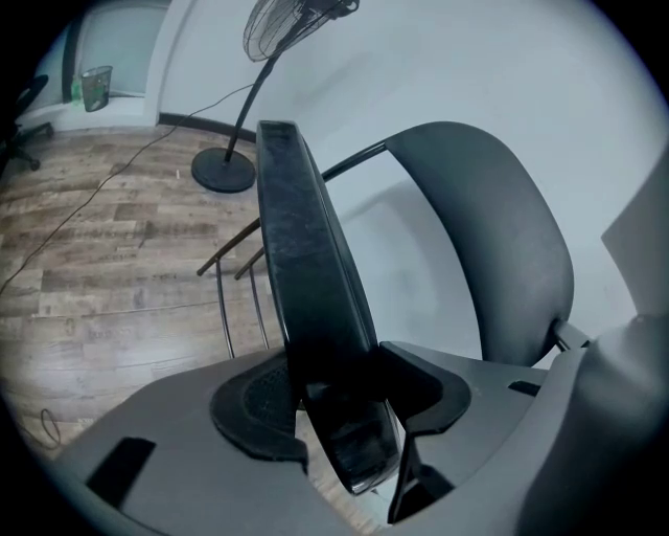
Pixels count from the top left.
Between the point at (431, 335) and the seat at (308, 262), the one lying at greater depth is the point at (431, 335).
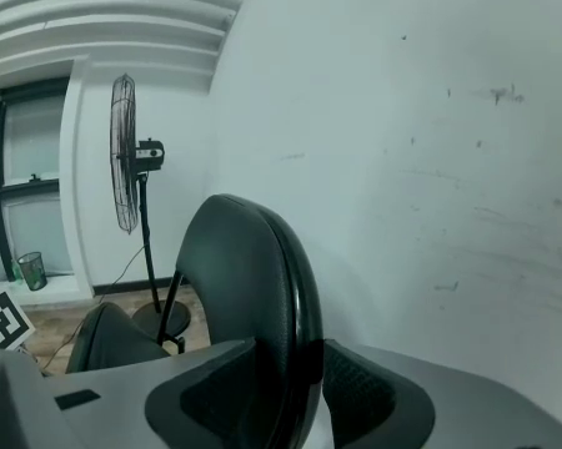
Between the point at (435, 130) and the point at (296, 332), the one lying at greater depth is the point at (435, 130).
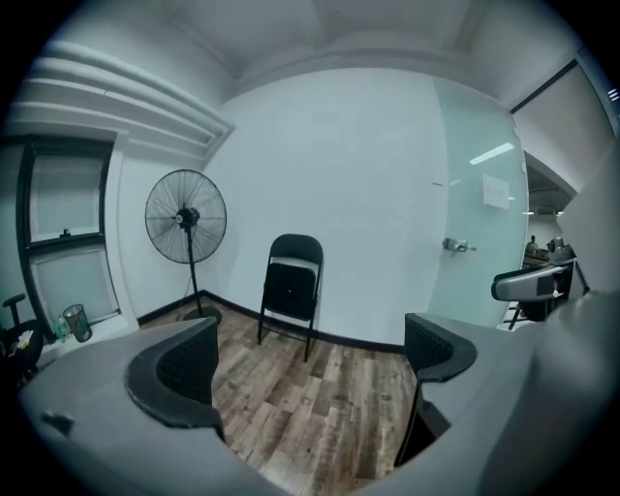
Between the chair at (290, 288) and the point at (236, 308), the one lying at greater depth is the point at (236, 308).
